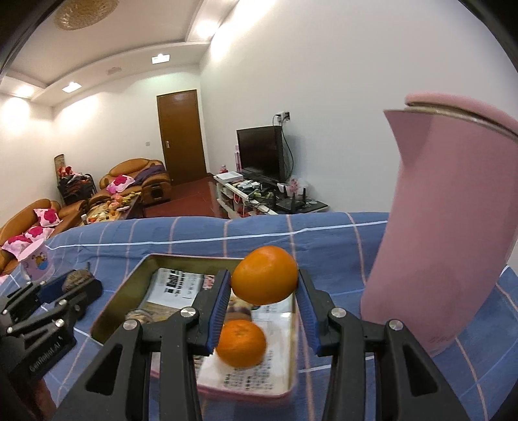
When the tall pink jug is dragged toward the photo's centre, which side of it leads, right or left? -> Left.
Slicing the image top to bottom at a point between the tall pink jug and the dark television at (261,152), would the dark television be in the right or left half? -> Left.
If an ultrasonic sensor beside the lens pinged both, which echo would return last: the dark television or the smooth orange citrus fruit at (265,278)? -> The dark television.
